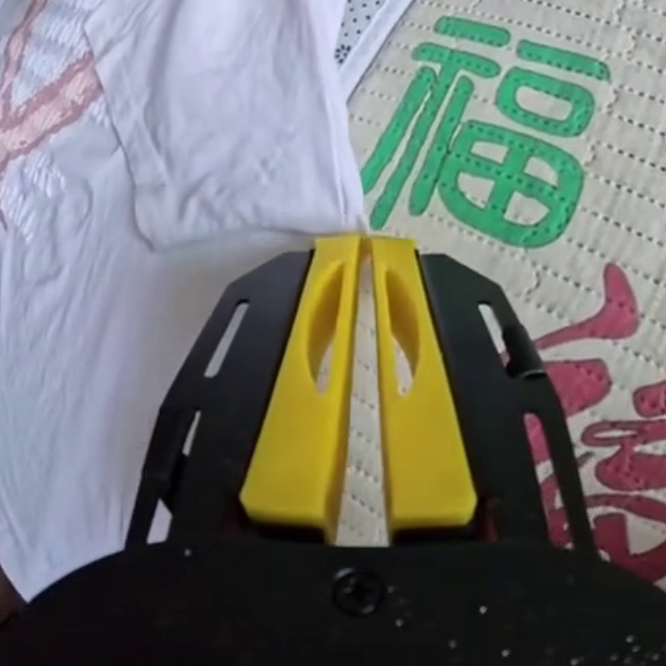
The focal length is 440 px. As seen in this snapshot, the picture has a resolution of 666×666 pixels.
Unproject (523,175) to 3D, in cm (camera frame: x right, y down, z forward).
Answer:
(9.7, -7.8, 20.2)

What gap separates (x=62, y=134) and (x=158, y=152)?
0.141 m

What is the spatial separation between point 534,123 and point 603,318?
107 mm

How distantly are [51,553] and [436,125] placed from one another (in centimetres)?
49.3

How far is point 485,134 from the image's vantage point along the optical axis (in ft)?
0.685

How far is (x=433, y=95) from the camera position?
22.0cm

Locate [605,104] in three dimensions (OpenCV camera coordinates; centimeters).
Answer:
(14.1, -11.2, 17.9)

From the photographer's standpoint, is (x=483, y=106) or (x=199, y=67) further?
(x=199, y=67)

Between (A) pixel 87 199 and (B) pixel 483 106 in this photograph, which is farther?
(A) pixel 87 199

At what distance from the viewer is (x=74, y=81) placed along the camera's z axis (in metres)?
0.330

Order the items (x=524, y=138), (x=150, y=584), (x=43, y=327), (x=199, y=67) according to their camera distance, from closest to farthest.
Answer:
1. (x=150, y=584)
2. (x=524, y=138)
3. (x=199, y=67)
4. (x=43, y=327)

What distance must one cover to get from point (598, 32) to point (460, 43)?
8.1cm

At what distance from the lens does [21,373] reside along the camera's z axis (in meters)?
0.364

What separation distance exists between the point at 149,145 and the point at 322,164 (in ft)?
0.459

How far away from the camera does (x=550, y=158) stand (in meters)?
0.195

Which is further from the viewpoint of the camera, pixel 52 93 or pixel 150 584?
pixel 52 93

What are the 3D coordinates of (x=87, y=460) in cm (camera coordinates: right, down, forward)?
(-19.4, 10.7, 32.3)

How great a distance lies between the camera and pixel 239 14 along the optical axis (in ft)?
0.832

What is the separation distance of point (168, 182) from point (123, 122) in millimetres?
79

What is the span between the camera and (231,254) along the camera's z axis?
10.41 inches

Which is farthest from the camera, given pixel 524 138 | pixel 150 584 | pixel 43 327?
pixel 43 327

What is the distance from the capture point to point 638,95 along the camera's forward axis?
0.559ft

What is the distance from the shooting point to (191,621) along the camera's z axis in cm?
4.9
